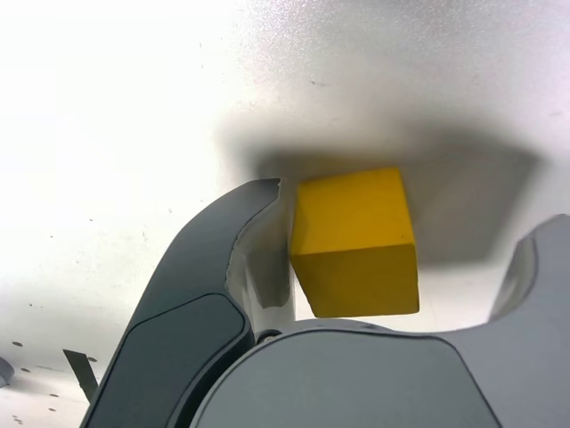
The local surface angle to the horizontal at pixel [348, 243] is 87°.
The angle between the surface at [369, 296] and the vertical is 85°.
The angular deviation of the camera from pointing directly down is 44°.
